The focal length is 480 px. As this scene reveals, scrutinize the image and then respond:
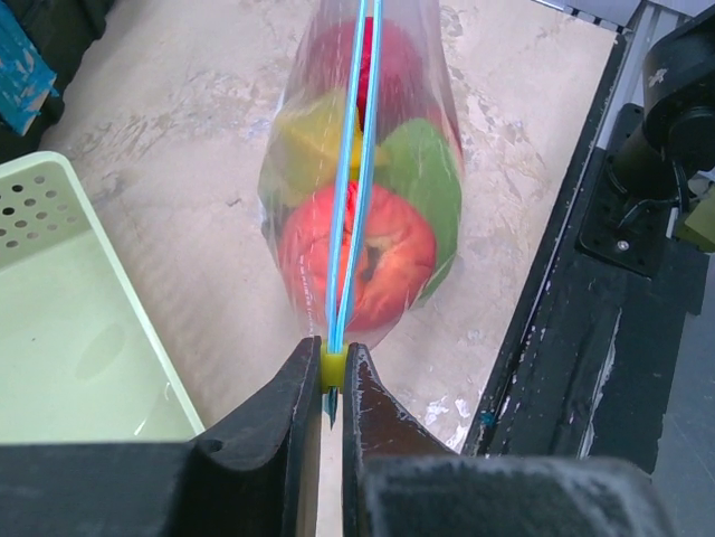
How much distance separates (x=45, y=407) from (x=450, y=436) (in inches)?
11.20

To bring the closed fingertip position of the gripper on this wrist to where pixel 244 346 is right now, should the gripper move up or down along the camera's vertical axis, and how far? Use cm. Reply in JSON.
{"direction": "down", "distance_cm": 3.4}

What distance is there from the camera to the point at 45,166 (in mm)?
330

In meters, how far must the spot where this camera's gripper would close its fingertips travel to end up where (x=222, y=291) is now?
0.256

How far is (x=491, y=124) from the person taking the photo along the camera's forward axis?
489 mm

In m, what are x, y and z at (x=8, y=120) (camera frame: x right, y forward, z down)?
(-0.251, 0.344, -0.106)

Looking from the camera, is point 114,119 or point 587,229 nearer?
point 587,229

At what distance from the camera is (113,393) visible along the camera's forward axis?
0.339m

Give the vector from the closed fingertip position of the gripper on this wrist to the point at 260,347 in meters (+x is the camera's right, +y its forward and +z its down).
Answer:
(-0.067, 0.217, 0.035)

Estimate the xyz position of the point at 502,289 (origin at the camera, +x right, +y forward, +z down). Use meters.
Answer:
(0.121, 0.403, 0.017)

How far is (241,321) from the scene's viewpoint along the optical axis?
37.3cm

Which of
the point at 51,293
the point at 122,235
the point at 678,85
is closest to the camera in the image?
the point at 678,85

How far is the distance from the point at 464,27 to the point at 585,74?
14.8cm

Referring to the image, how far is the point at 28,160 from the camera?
0.326 metres

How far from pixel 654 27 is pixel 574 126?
0.696 feet

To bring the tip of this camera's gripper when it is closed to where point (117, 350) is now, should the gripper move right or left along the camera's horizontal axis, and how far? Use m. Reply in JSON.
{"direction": "left", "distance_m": 0.170}

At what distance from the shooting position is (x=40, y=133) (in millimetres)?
435

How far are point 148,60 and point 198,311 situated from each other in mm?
291

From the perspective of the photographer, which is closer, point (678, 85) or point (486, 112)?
point (678, 85)

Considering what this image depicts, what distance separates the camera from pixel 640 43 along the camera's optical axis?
56.1 centimetres

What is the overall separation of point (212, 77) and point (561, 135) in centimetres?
36.1

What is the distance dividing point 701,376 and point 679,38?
0.843 ft

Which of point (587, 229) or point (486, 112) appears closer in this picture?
point (587, 229)

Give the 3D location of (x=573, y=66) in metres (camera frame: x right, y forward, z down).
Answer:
(0.244, 0.540, -0.228)

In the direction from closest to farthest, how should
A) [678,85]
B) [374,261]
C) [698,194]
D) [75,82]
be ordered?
[374,261], [678,85], [698,194], [75,82]

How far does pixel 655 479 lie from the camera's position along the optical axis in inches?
13.08

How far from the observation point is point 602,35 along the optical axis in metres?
0.572
